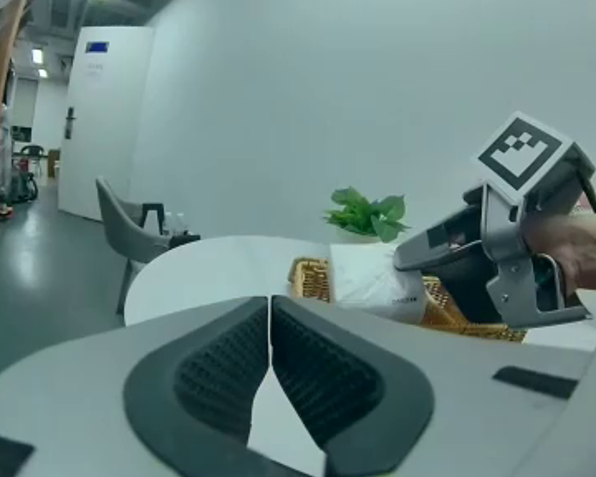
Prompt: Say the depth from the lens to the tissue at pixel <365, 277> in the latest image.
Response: 0.28 meters

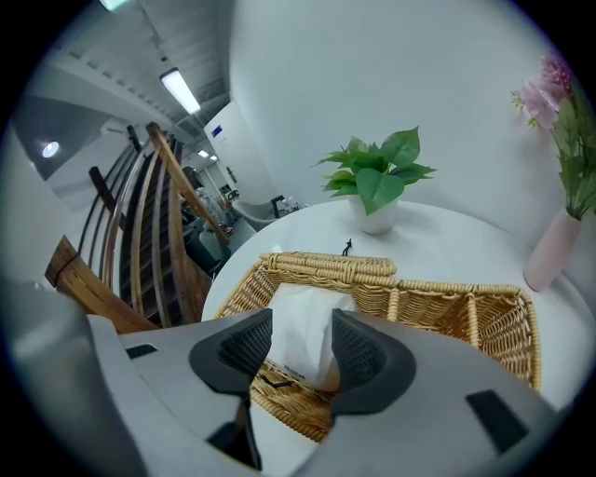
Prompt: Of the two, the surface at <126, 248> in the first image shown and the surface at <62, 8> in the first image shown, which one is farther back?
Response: the surface at <62, 8> in the first image shown

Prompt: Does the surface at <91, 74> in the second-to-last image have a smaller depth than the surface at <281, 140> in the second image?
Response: nope

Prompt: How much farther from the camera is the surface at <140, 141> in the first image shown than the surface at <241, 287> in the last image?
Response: 1.76 meters

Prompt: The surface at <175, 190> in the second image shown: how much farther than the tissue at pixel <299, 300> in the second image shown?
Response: 1.49 meters

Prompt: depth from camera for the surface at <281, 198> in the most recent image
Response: 1.29 meters

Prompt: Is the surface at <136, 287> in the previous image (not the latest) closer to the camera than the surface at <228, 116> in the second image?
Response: yep

